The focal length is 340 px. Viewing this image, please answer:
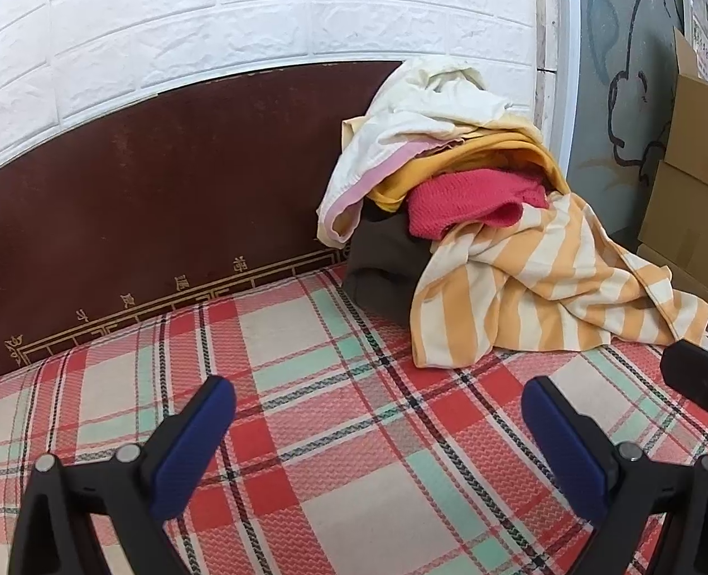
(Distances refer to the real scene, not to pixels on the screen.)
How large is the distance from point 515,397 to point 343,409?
5.79 inches

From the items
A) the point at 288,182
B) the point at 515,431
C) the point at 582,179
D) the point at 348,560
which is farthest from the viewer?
the point at 582,179

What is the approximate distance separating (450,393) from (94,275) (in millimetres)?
404

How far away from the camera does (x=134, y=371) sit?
307 mm

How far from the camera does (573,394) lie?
249 mm

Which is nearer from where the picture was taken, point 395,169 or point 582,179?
point 395,169

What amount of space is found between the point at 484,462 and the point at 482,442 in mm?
18

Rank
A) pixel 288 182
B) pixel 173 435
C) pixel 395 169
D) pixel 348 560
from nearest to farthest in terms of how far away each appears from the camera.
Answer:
1. pixel 173 435
2. pixel 348 560
3. pixel 395 169
4. pixel 288 182

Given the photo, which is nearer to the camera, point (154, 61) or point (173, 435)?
point (173, 435)

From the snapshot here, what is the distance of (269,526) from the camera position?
193 mm

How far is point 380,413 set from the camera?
267mm

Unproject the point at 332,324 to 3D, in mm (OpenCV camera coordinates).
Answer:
(-23, 38, 352)

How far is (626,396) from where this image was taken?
0.766 ft

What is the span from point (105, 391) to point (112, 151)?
247 mm

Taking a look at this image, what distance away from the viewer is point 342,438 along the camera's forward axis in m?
0.25

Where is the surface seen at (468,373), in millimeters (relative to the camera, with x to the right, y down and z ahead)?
(101, 77, 287)

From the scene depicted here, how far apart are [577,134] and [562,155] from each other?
77mm

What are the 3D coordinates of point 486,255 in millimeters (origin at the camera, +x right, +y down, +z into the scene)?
(115, -28, 283)

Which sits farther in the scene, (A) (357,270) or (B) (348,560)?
(A) (357,270)

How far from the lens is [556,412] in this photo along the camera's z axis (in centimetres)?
7.8

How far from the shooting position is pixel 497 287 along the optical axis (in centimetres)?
28.3

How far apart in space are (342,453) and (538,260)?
0.798 feet

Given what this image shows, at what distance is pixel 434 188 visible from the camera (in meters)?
0.29
